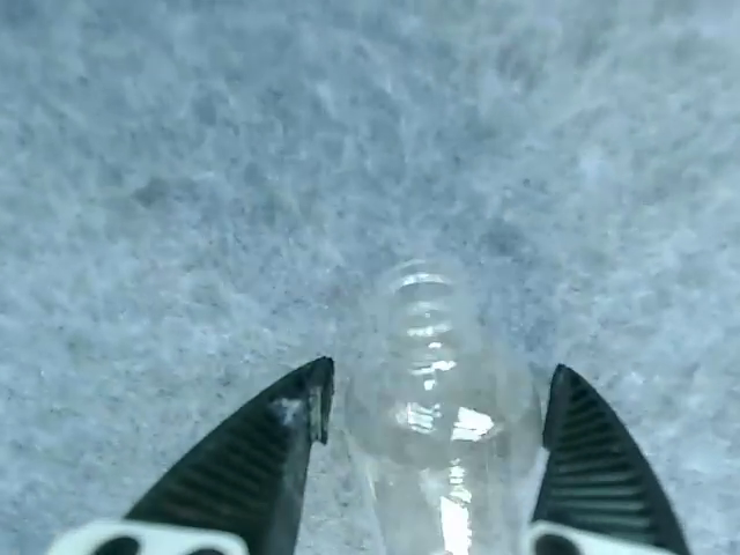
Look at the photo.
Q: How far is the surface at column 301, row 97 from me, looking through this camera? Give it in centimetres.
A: Approximately 10.2 centimetres.
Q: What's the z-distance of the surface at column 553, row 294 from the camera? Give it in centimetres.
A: It's about 11.6 centimetres away.
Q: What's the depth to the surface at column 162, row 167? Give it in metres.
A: It's roughly 0.113 metres from the lens.
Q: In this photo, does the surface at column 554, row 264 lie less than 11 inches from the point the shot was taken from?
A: Yes
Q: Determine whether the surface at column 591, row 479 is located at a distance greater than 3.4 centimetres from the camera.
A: Yes
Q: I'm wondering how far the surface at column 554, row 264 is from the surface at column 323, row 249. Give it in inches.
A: Looks like 2.0 inches.
